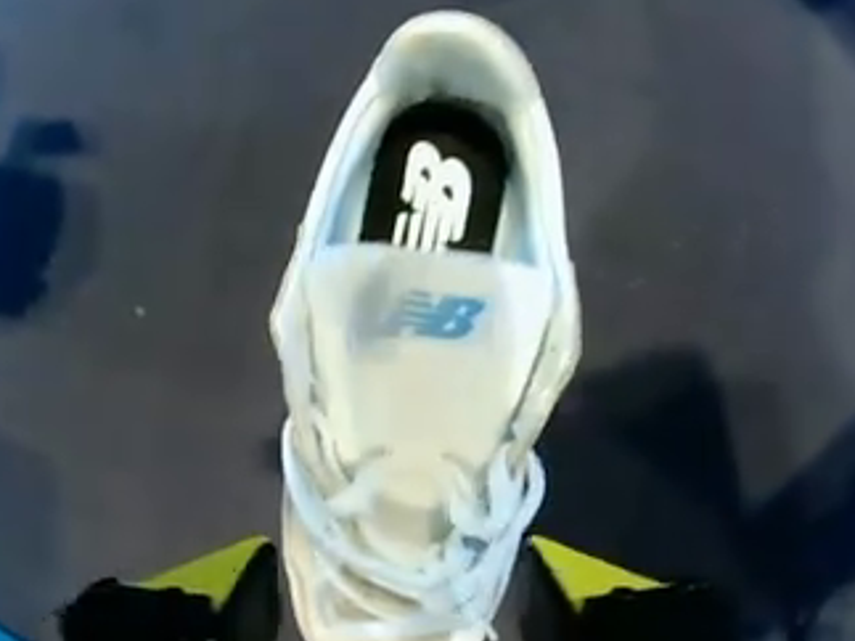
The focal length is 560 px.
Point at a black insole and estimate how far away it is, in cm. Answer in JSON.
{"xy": [443, 165], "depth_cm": 19.6}
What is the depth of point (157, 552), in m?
0.276
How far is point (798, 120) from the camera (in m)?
0.259
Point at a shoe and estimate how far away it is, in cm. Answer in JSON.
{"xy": [424, 319], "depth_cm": 17.2}
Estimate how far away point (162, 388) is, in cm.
28.3
